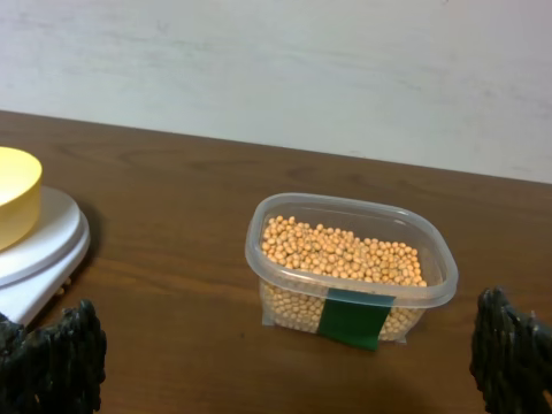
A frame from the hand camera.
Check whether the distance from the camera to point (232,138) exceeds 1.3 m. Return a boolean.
false

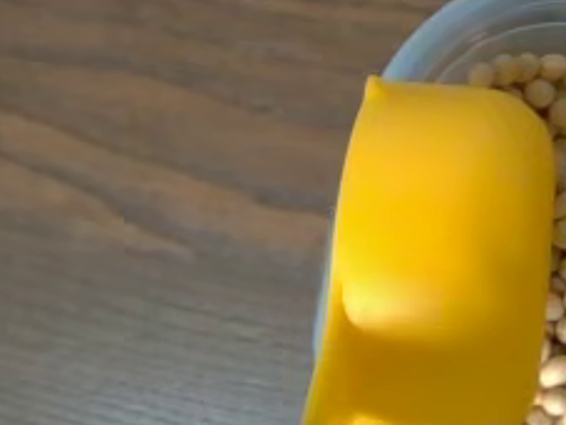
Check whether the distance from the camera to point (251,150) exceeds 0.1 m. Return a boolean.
true

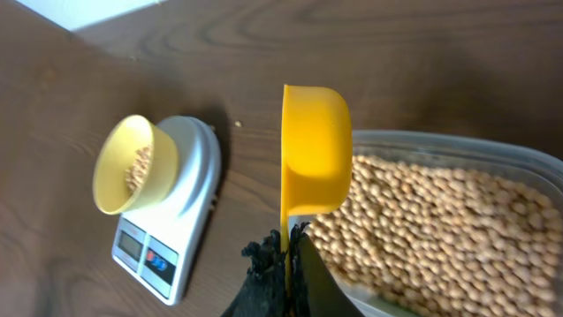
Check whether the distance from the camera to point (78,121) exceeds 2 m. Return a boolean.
false

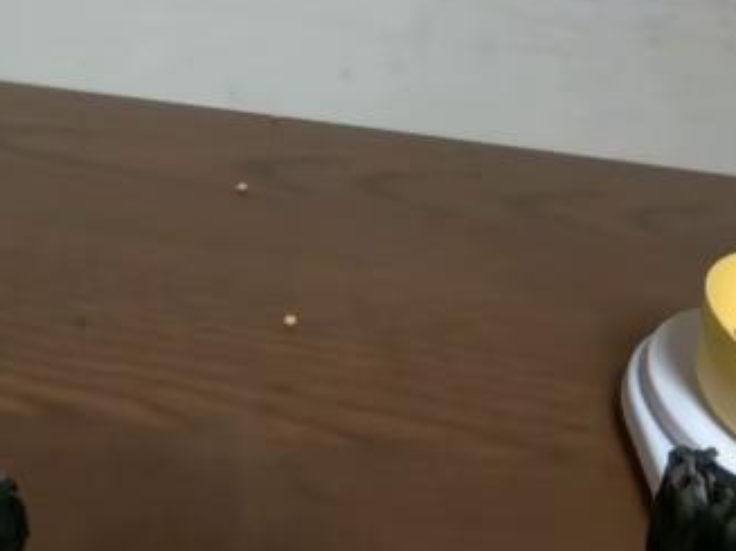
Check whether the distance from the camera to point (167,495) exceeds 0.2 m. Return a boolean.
true

